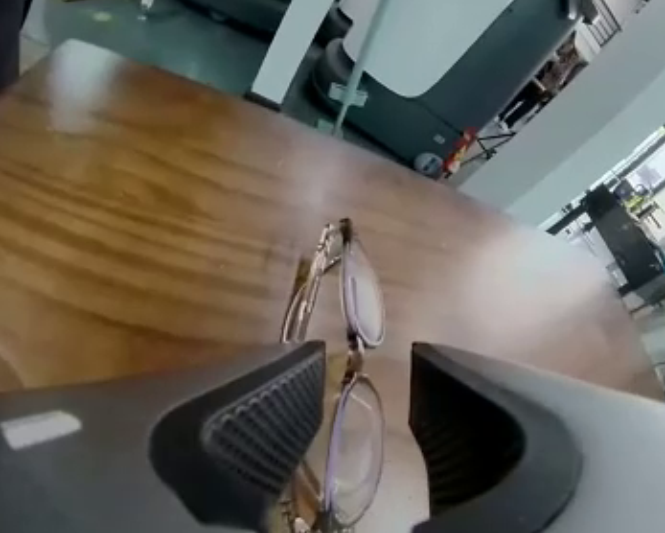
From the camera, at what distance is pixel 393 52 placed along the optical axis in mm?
822

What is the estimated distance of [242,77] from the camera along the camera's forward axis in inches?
34.45

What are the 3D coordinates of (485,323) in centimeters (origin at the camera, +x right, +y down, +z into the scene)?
(12.2, 5.0, 21.8)

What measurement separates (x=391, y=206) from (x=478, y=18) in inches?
38.76

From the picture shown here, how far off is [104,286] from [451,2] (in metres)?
1.125

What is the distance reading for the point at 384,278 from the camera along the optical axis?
0.190 m

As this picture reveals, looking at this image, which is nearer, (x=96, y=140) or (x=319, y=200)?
(x=96, y=140)

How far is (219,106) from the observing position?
7.42 inches

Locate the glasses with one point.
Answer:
(361, 296)

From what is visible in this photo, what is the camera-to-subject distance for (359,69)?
687 millimetres

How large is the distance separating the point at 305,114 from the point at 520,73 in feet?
2.808

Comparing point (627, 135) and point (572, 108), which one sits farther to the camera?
point (572, 108)

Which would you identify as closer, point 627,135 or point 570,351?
point 570,351

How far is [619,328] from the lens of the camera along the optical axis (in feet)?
1.330

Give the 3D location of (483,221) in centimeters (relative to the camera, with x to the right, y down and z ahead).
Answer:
(17.7, -4.8, 30.8)

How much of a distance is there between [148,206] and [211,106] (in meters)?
0.100

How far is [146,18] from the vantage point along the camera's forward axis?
76.0cm

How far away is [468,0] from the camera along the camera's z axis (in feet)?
2.068
